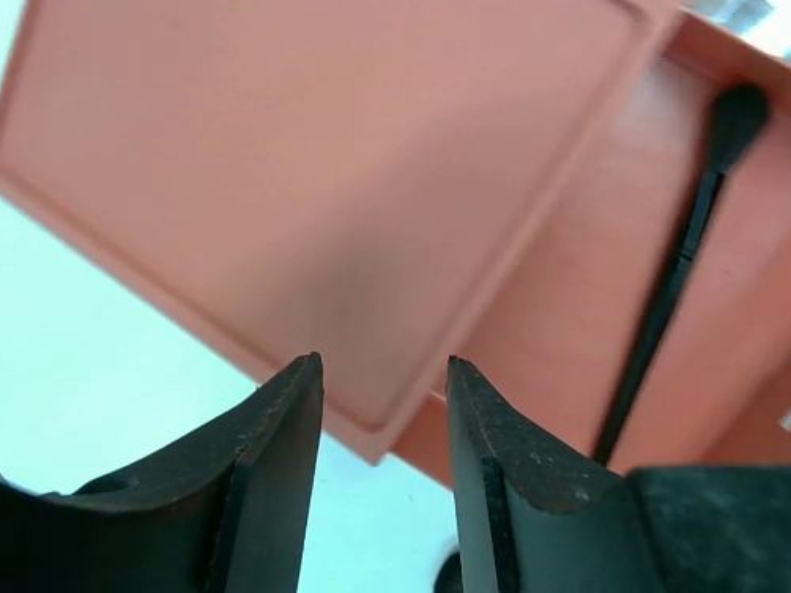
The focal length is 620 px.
sideways move to the black brush at column 739, row 109	12.7 cm to the right
fingers to the black brush at column 739, row 109 forward along the approach axis	11.1 cm
